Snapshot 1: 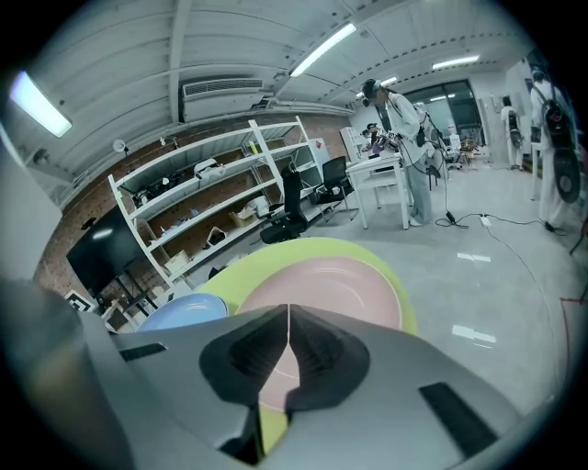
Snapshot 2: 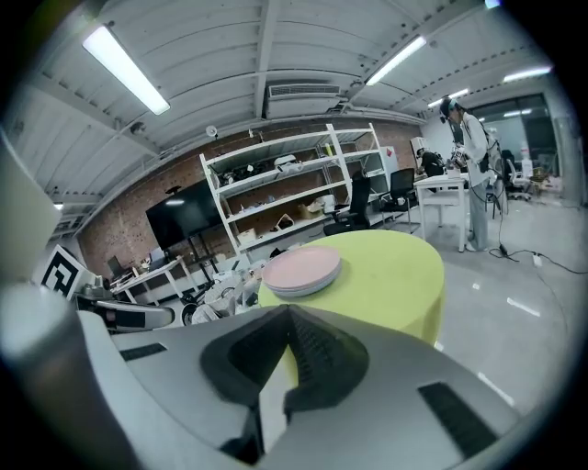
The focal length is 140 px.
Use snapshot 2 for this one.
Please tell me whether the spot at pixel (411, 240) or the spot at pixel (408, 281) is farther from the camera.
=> spot at pixel (411, 240)
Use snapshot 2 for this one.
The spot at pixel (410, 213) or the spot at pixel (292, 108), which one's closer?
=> spot at pixel (292, 108)
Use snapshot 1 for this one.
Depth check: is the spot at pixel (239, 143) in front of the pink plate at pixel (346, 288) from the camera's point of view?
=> Nope.
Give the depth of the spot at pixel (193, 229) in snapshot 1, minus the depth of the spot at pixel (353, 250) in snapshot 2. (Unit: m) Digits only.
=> 1.40
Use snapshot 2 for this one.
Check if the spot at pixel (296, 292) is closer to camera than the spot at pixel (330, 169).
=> Yep.
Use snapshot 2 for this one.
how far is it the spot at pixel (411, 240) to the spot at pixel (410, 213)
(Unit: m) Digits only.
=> 2.97
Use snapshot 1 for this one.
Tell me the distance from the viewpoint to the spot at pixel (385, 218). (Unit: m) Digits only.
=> 1.67
